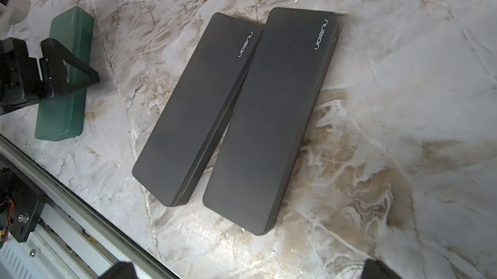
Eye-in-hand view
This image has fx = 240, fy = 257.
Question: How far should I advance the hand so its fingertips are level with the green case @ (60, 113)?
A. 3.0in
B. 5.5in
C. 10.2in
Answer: C

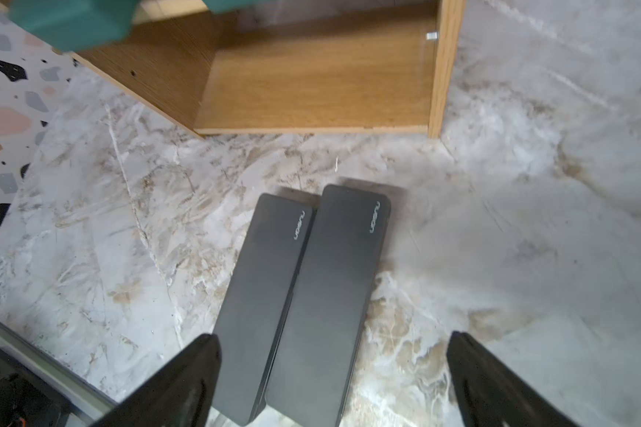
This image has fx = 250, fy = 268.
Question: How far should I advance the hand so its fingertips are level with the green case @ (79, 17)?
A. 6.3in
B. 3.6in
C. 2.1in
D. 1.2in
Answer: B

